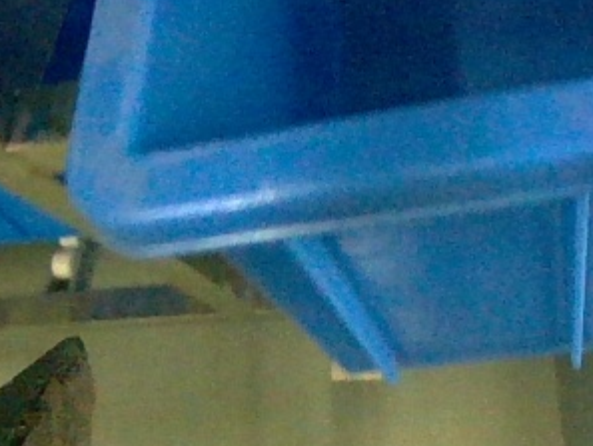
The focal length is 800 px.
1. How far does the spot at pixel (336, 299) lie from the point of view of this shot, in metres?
Roughly 0.213 m
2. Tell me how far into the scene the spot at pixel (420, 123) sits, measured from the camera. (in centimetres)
Roughly 15.9 cm
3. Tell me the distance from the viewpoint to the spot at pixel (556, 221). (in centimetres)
Roughly 18.2 cm
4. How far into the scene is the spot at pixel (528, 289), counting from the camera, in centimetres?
Roughly 22.9 cm
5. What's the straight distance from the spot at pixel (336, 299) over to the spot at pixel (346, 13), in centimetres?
Roughly 24.0 cm
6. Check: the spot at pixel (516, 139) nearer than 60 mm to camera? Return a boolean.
False
